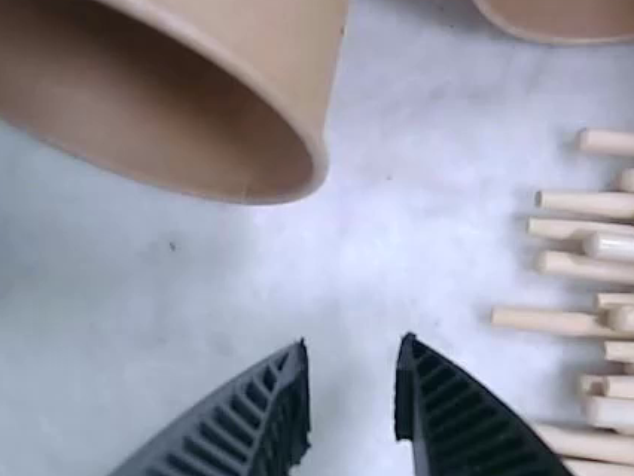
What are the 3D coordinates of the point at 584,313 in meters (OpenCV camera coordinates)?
(0.055, 0.015, 0.139)

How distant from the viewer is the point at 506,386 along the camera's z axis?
0.466ft

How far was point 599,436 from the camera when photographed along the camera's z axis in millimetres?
133

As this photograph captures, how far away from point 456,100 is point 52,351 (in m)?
0.102

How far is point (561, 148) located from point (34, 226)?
11.4 cm

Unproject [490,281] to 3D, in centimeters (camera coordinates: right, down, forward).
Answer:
(3.7, 0.9, 14.3)

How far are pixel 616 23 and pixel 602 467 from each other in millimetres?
90

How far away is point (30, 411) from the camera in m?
0.147

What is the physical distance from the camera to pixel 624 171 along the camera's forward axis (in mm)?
135

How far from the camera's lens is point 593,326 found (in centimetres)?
13.5

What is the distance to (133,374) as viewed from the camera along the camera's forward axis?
0.147 meters

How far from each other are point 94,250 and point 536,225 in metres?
0.093

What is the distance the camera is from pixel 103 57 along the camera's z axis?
131mm

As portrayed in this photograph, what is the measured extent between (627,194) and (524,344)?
0.037 metres

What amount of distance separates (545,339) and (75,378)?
10.0 cm

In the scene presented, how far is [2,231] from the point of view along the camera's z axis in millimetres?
149

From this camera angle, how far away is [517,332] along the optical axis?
142mm

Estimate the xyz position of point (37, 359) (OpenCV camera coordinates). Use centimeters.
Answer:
(-6.0, 2.6, 14.8)
